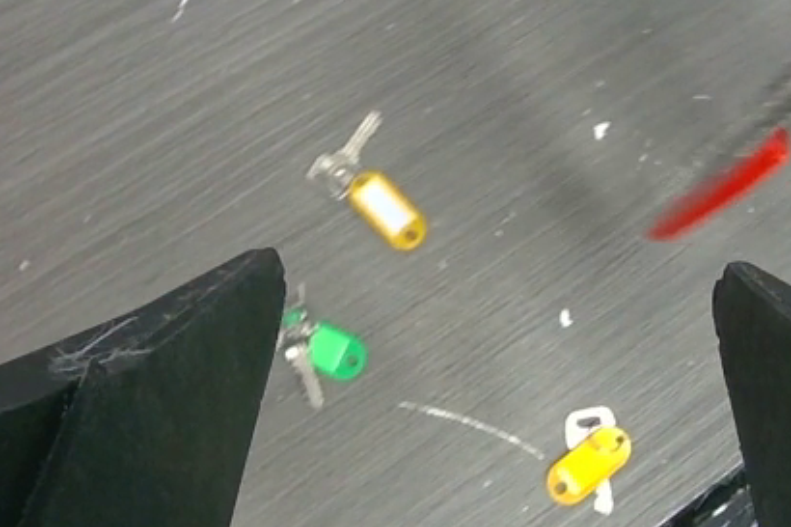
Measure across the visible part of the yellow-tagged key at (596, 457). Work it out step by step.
Actual span ≈ 4.9 cm
Opposite edges: (552, 495), (626, 433)
Apparent span = √((626 - 552)² + (495 - 433)²) = 97 px
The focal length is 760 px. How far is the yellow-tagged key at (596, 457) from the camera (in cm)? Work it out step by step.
Distance = focal length × actual span / apparent span = 760 × 4.9 / 97 = 38.4 cm
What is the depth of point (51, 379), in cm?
8.3
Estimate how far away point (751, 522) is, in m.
0.394
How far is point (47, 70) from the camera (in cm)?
39.6
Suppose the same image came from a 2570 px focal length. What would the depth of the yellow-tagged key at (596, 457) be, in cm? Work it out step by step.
Distance = focal length × actual span / apparent span = 2570 × 4.9 / 97 = 129.8 cm
